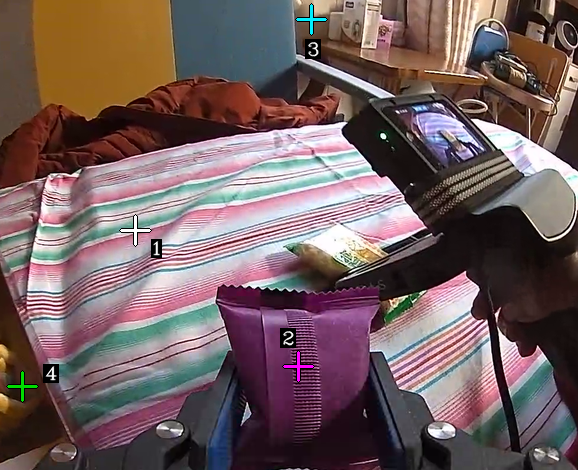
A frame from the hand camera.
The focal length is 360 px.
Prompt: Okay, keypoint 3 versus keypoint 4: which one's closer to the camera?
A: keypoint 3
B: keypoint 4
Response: B

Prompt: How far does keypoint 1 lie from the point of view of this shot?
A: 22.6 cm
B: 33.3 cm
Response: B

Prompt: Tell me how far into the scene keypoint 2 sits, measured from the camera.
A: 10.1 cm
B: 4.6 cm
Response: A

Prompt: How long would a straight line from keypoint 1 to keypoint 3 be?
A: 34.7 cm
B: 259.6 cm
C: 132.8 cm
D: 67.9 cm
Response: C

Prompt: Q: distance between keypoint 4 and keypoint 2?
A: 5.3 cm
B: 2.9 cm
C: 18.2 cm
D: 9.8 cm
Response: C

